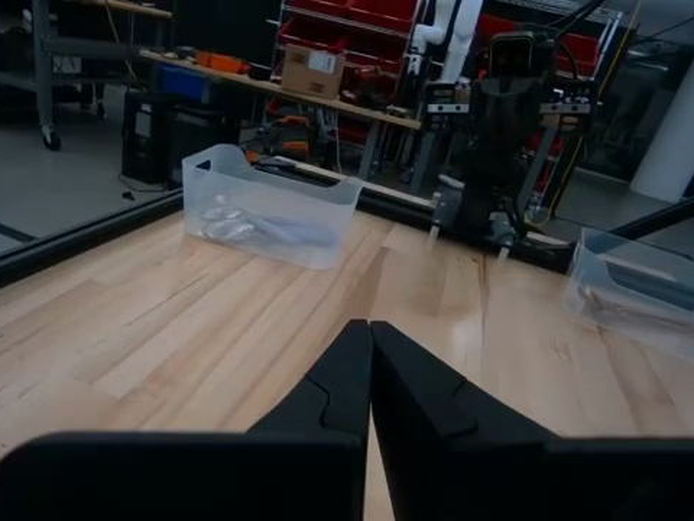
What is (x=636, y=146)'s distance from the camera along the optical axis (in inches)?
194.30

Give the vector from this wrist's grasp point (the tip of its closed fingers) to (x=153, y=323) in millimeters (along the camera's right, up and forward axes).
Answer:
(-162, -31, 260)

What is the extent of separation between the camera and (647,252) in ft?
2.195

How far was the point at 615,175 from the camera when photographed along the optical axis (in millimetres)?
5049

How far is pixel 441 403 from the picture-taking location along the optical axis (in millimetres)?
67

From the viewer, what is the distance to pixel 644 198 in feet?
16.309

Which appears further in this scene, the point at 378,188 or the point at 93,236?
the point at 378,188

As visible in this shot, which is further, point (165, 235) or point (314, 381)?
point (165, 235)

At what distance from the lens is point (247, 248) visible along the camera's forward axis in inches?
20.63

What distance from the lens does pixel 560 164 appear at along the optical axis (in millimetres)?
4196

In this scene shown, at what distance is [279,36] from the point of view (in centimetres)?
419.9

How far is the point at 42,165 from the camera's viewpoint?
9.617ft

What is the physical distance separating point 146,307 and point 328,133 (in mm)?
2956

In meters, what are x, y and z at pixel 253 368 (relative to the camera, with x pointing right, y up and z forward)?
(-0.071, -0.082, 0.352)

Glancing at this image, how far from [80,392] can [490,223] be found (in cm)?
60.7

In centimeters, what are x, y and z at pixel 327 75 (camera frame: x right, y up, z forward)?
(-11.7, 107.7, 273.7)

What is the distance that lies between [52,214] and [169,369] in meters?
2.484

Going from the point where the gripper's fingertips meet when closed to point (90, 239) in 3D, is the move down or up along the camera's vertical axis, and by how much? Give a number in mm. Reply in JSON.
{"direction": "up", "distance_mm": 41}

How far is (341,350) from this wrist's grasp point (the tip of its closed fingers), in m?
0.025

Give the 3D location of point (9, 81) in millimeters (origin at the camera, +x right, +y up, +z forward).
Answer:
(-2407, 1272, 3229)

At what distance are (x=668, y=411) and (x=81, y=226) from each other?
1.919ft

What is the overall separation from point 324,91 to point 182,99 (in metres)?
0.987

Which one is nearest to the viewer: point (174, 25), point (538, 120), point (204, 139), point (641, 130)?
point (538, 120)

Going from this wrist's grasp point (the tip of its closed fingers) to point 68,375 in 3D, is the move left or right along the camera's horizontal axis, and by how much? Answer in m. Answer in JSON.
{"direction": "left", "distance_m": 0.190}

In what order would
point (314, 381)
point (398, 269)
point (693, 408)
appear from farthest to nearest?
point (398, 269) > point (693, 408) > point (314, 381)

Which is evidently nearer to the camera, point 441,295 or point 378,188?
point 441,295

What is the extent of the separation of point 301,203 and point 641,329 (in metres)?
0.425
